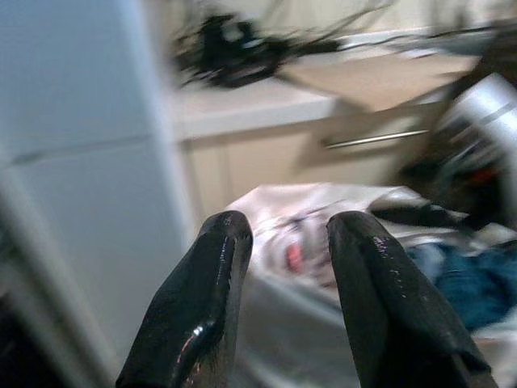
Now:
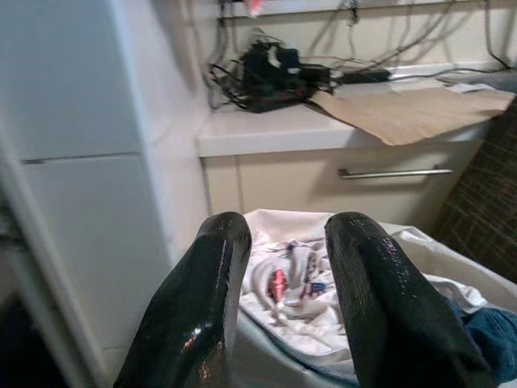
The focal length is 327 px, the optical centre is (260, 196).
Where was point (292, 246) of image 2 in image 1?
[298, 220]
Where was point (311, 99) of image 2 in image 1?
[281, 71]
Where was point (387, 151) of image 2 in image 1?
[365, 118]
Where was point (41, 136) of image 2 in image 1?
[36, 126]
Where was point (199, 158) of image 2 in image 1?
[185, 139]
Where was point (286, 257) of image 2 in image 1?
[296, 230]
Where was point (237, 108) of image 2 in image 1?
[205, 85]
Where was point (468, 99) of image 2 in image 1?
[426, 63]
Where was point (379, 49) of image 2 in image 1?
[333, 18]
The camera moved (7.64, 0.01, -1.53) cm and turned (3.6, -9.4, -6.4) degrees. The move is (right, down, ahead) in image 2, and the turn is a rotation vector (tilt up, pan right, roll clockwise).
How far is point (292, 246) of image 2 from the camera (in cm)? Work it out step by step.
In image 1: (298, 220)
Lens distortion: small
Corrected for the turn = (298, 220) rotated by (-3.6, 9.4, 6.4) degrees = (350, 249)
Shift in x = 350 - 292 = 58 px
Pixels from centre = 350 - 260 = 90 px
Depth = (focal length * move right - pixels from centre * move ahead) / shift = (327 * 7.64 - 90 * (-1.53)) / 58 = (2498.28 - (-137.7)) / 58 = 2635.98 / 58 = 45.4 cm
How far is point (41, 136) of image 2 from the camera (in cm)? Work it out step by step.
In image 1: (36, 126)
Lens distortion: small
Corrected for the turn = (36, 126) rotated by (-3.6, 9.4, 6.4) degrees = (116, 133)
Shift in x = 116 - 41 = 75 px
Pixels from centre = 116 - 260 = -144 px
Depth = (focal length * move right - pixels from centre * move ahead) / shift = (327 * 7.64 - (-144) * (-1.53)) / 75 = (2498.28 - 220.32) / 75 = 2277.96 / 75 = 30.4 cm
